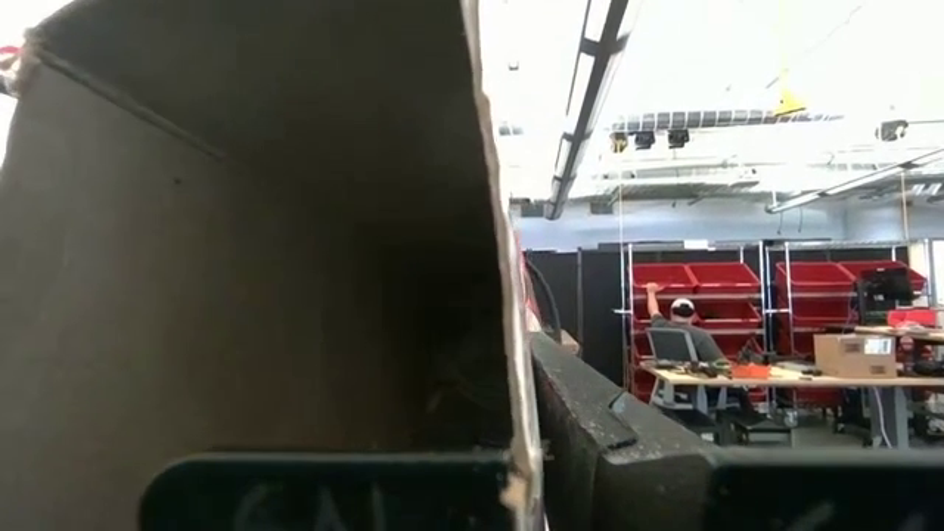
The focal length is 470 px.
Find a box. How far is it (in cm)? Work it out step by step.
Location: (853, 356)
Edges: (855, 335), (855, 376)
Span in pixels = 376 - 335 = 41 px
Real span: about 23.4 cm
Depth = focal length * real span / span in pixels = 470 * 23.4 / 41 = 268.2 cm
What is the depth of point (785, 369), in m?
2.879
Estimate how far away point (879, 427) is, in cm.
285.9
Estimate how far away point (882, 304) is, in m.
3.524
